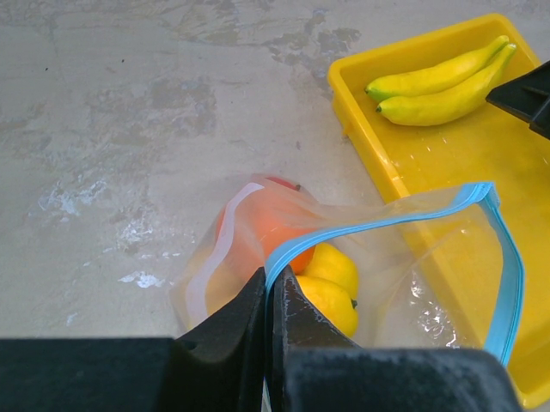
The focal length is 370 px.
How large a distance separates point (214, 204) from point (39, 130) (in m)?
0.21

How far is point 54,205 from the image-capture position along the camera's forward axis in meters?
0.39

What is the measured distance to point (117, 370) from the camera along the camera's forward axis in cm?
3.2

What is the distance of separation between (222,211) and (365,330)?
0.18 m

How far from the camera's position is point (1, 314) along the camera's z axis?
0.35 metres

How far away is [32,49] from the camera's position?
0.45 m

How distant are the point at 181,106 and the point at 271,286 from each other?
0.36 meters

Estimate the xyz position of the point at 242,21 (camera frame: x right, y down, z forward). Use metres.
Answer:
(-0.041, -0.240, 0.481)

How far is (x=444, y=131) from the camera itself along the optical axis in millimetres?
442

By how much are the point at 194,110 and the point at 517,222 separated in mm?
395

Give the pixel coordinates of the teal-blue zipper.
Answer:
(354, 230)

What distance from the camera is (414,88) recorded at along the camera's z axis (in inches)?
16.40

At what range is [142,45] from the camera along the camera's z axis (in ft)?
1.50

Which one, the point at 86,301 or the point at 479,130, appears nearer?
the point at 86,301

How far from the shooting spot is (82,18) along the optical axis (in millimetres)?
466

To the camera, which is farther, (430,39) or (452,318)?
(430,39)

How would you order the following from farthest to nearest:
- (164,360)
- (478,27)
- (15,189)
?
(478,27)
(15,189)
(164,360)

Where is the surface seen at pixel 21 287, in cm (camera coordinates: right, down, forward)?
(-23.8, 7.7, 35.8)
